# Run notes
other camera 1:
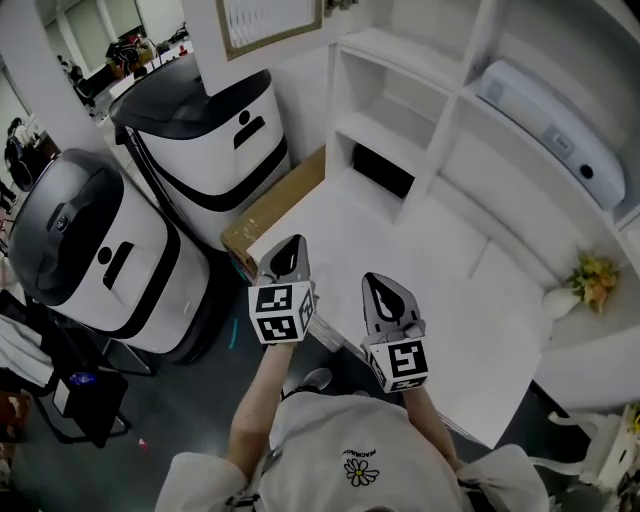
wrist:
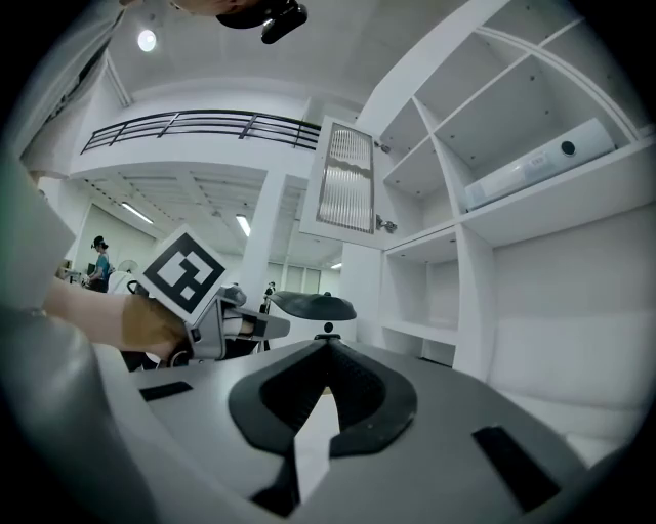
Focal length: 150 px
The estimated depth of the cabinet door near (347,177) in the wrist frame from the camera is 1.8 ft.
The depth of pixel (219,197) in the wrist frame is 7.7 ft.
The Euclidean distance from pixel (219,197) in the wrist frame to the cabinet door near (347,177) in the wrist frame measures 9.4 ft.
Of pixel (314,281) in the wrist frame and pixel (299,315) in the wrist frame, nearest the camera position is pixel (299,315) in the wrist frame.
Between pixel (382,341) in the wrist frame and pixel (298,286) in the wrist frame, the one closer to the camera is pixel (382,341) in the wrist frame.
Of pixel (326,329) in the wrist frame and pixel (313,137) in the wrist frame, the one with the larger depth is pixel (313,137) in the wrist frame.
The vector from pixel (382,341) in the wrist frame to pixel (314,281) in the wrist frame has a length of 15.4 ft.
